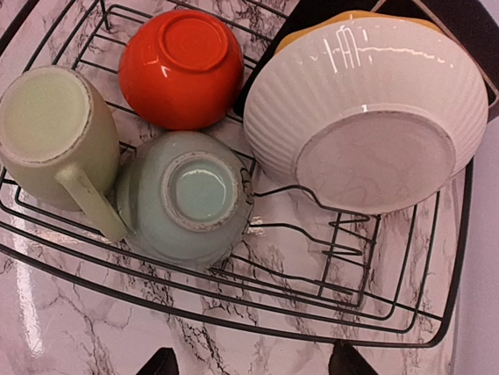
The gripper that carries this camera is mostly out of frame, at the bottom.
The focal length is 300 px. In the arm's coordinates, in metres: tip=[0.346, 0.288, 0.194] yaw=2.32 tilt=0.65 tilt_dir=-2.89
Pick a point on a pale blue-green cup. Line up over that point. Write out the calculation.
Pale blue-green cup: at (182, 192)
Where the gripper would land: (182, 285)
Offset right in the picture ≈ -0.010 m
Offset up in the picture ≈ 0.070 m
Picture right, in the arm's axes = (cos(yaw), sin(yaw)) = (cos(2.32), sin(2.32)) = (-0.681, 0.732)
Picture up, in the arm's axes = (-sin(yaw), cos(yaw)) = (-0.732, -0.681)
Move = offset right · picture right + offset up · picture up = -0.010 · (-0.681, 0.732) + 0.070 · (-0.732, -0.681) = (-0.044, -0.055) m
Target = tip + move = (0.346, 0.288) + (-0.044, -0.055) = (0.302, 0.233) m
Distance to move = √((-0.044)² + (-0.055)²) = 0.070 m
Lined up already (within 0.02 m)? 0.070 ≥ 0.02, so no
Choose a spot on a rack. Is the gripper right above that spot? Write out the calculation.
Rack: at (317, 272)
Where the gripper would land: (182, 285)
Offset right in the picture ≈ 0.141 m
Offset up in the picture ≈ 0.004 m
Picture right, in the arm's axes = (cos(yaw), sin(yaw)) = (cos(2.32), sin(2.32)) = (-0.681, 0.732)
Picture up, in the arm's axes = (-sin(yaw), cos(yaw)) = (-0.732, -0.681)
Move = offset right · picture right + offset up · picture up = 0.141 · (-0.681, 0.732) + 0.004 · (-0.732, -0.681) = (-0.099, 0.100) m
Target = tip + move = (0.346, 0.288) + (-0.099, 0.100) = (0.247, 0.388) m
Distance to move = √((-0.099)² + 0.100²) = 0.141 m
Lined up (within 0.02 m)? 0.141 ≥ 0.02, so no
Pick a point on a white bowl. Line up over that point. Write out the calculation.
White bowl: at (366, 113)
Where the gripper would land: (182, 285)
Offset right in the picture ≈ 0.083 m
Offset up in the picture ≈ 0.111 m
Picture right, in the arm's axes = (cos(yaw), sin(yaw)) = (cos(2.32), sin(2.32)) = (-0.681, 0.732)
Picture up, in the arm's axes = (-sin(yaw), cos(yaw)) = (-0.732, -0.681)
Move = offset right · picture right + offset up · picture up = 0.083 · (-0.681, 0.732) + 0.111 · (-0.732, -0.681) = (-0.138, -0.015) m
Target = tip + move = (0.346, 0.288) + (-0.138, -0.015) = (0.208, 0.273) m
Distance to move = √((-0.138)² + (-0.015)²) = 0.139 m
Lined up already (within 0.02 m)? 0.139 ≥ 0.02, so no
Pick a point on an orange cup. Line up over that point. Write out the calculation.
Orange cup: at (181, 63)
Where the gripper would land: (182, 285)
Offset right in the picture ≈ -0.016 m
Offset up in the picture ≈ 0.166 m
Picture right, in the arm's axes = (cos(yaw), sin(yaw)) = (cos(2.32), sin(2.32)) = (-0.681, 0.732)
Picture up, in the arm's axes = (-sin(yaw), cos(yaw)) = (-0.732, -0.681)
Move = offset right · picture right + offset up · picture up = -0.016 · (-0.681, 0.732) + 0.166 · (-0.732, -0.681) = (-0.111, -0.125) m
Target = tip + move = (0.346, 0.288) + (-0.111, -0.125) = (0.235, 0.163) m
Distance to move = √((-0.111)² + (-0.125)²) = 0.167 m
Lined up already (within 0.02 m)? 0.167 ≥ 0.02, so no
